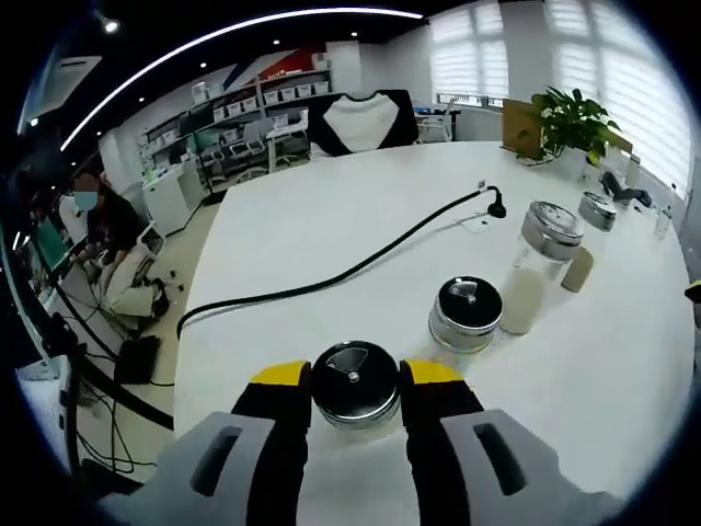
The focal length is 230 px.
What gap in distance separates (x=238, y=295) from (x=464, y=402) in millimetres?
289

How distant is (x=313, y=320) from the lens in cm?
23.7

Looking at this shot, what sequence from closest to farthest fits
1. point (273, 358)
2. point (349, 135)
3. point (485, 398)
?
point (485, 398) → point (273, 358) → point (349, 135)

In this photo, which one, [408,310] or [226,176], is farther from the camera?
[226,176]

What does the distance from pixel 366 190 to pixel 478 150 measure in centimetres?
61.5

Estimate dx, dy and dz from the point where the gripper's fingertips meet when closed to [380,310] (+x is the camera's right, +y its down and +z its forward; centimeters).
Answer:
(2.6, 0.2, 11.4)

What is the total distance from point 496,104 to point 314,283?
325.8cm

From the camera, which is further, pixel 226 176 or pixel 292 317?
pixel 226 176

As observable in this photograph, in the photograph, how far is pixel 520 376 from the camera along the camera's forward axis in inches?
6.01

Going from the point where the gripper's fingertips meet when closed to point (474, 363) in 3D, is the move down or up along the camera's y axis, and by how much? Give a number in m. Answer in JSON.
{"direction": "down", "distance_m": 0.042}

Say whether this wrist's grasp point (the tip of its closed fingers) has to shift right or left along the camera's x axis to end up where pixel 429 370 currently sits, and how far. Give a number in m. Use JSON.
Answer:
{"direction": "right", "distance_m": 0.033}

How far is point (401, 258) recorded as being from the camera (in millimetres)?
302

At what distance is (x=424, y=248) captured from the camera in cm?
31.3

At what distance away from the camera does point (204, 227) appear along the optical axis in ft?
7.480

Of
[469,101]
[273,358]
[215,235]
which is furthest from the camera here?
[469,101]

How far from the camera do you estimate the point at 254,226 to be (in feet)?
1.385

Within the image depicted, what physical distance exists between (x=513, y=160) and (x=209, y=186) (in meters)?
3.731

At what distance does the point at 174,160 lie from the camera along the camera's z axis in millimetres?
3274

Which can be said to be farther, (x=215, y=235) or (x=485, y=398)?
(x=215, y=235)

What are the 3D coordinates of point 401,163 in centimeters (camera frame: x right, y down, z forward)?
(12.8, -28.8, 63.5)

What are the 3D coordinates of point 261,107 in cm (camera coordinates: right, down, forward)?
(-182.6, -287.7, 335.8)

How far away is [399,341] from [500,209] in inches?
12.26

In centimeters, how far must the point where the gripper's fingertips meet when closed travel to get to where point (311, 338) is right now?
10.9

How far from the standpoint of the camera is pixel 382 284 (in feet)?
0.881

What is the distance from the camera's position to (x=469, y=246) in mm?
306

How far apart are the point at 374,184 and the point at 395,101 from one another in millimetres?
603

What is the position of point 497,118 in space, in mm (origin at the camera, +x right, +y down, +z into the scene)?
(1583, -1610, 1889)
